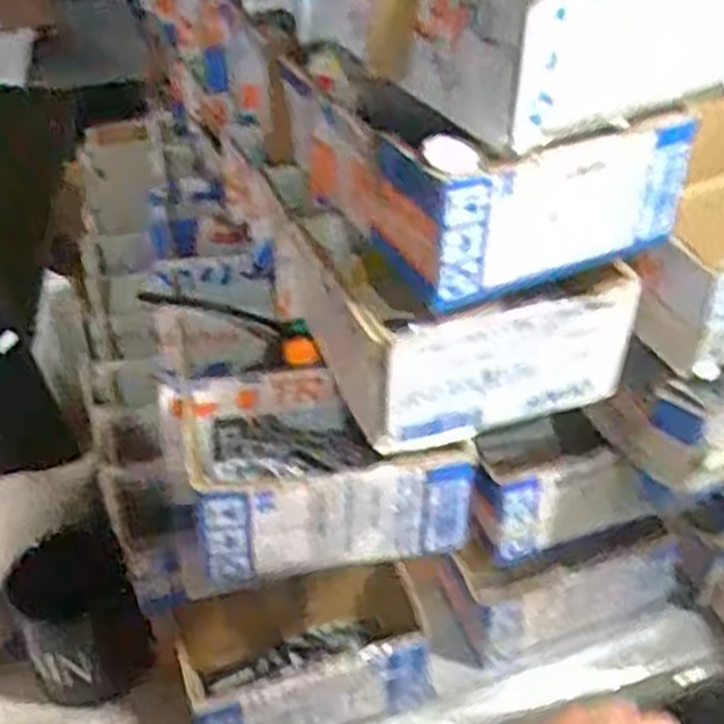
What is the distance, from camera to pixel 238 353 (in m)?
0.645

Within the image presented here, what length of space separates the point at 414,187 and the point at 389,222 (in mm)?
34

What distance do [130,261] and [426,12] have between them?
485 mm

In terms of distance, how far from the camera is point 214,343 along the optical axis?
2.078 feet

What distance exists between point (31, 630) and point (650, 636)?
443 millimetres

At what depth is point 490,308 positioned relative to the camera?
47.2 centimetres

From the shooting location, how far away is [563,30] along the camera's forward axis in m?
0.383

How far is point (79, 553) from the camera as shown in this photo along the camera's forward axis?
2.100ft

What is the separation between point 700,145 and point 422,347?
0.291 metres

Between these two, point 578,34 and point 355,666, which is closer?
point 578,34

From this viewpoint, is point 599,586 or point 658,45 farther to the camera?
point 599,586

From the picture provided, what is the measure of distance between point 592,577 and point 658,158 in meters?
0.310

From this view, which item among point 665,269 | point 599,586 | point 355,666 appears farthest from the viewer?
point 599,586

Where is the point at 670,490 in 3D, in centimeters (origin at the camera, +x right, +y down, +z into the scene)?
(18.8, 7.9, 56.2)

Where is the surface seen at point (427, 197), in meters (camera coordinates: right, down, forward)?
(0.032, -0.080, 0.448)

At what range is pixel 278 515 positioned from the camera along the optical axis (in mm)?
491

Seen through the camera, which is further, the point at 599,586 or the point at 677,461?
the point at 599,586

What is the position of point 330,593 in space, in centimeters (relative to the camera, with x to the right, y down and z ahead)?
(-2.3, 16.7, 66.4)

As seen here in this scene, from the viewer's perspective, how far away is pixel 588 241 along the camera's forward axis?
0.471 m

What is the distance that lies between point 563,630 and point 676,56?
0.418 m

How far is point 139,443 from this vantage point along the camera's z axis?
586 millimetres

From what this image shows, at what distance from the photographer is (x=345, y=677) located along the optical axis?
1.925ft

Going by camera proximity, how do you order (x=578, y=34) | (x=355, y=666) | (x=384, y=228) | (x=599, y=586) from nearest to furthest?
(x=578, y=34), (x=384, y=228), (x=355, y=666), (x=599, y=586)
